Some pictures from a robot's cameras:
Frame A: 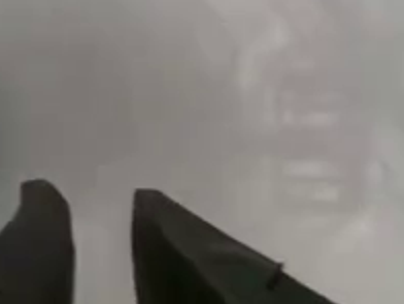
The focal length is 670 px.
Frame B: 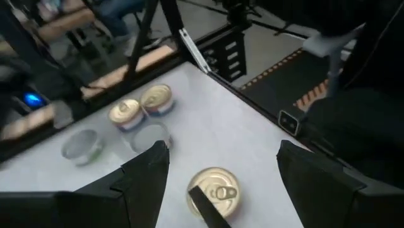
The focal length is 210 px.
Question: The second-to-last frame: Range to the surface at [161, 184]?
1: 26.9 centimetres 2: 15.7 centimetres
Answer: 2

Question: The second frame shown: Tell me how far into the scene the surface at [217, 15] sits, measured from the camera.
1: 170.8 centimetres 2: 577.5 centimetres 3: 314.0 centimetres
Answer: 3

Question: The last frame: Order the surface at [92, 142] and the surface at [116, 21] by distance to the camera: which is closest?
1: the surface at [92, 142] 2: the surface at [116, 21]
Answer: 1

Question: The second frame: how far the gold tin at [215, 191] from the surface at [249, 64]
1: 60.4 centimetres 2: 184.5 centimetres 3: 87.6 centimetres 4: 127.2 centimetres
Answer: 2

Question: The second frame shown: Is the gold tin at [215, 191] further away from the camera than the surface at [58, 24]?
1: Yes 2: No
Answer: 2

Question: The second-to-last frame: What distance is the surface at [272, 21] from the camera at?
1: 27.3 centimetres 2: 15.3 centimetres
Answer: 2

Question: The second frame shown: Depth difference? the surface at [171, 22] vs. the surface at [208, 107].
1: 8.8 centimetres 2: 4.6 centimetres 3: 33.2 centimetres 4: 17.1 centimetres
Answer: 1

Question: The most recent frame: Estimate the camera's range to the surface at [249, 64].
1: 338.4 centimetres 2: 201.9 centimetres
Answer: 2

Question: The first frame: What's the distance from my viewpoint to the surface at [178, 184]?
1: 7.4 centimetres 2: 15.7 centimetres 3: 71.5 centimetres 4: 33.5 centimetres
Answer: 2

